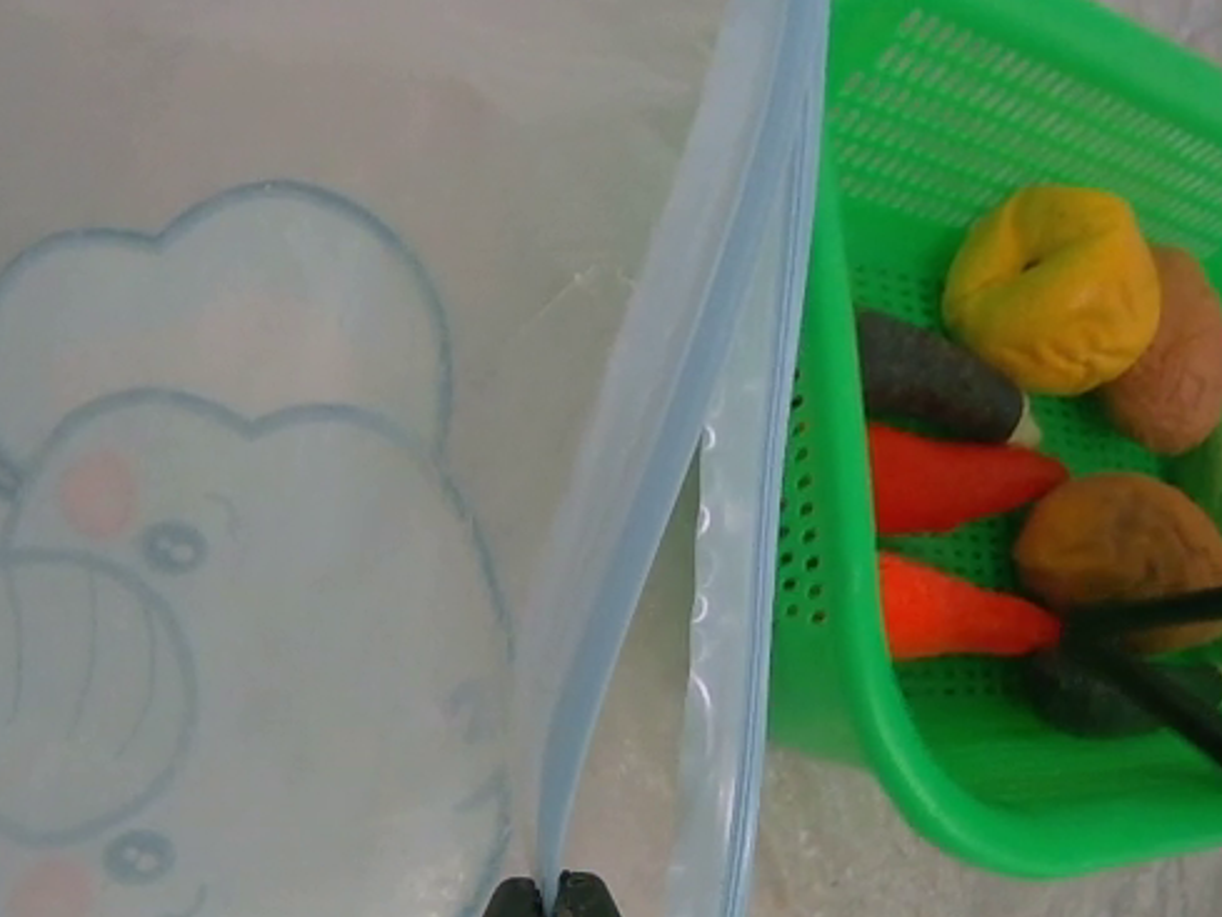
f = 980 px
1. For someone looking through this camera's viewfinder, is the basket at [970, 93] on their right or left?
Right
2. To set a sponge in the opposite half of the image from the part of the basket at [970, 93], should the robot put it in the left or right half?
Left
